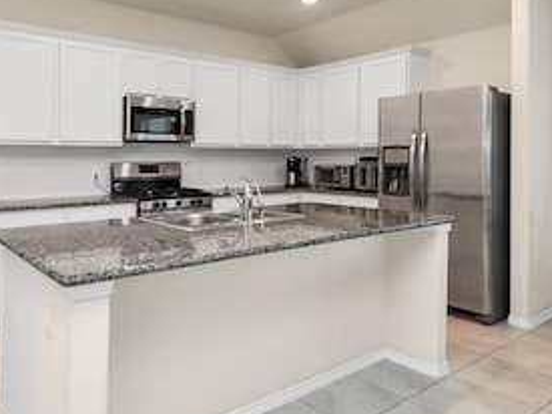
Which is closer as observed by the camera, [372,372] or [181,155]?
[372,372]

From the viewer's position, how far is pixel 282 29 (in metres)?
5.52

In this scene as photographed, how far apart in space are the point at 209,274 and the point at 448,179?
8.25 feet

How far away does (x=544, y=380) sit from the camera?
10.1 ft

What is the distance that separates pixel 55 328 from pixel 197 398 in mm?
914

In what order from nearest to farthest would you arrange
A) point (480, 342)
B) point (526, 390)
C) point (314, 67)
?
point (526, 390)
point (480, 342)
point (314, 67)

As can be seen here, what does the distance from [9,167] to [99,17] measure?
1.64 metres

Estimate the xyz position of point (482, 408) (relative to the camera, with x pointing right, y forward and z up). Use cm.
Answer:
(99, 271, -98)

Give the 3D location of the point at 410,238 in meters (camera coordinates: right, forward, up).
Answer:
(0.75, 3.02, -0.16)

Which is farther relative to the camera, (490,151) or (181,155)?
(181,155)

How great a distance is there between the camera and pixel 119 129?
13.6 feet

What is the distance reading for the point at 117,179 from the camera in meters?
4.45

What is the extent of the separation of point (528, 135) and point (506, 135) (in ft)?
0.66

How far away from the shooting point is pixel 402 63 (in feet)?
15.3

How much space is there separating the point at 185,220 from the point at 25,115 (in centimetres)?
197

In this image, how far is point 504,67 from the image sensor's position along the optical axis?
14.6ft

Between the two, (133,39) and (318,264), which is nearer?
(318,264)

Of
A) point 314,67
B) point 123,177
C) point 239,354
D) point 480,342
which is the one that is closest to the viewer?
point 239,354

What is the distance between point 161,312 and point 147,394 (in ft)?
1.13

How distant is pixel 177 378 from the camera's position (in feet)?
7.10

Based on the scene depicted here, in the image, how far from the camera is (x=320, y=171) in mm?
5462

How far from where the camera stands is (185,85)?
15.1 feet

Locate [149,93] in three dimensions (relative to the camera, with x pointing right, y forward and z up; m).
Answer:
(-1.19, 4.31, 1.06)
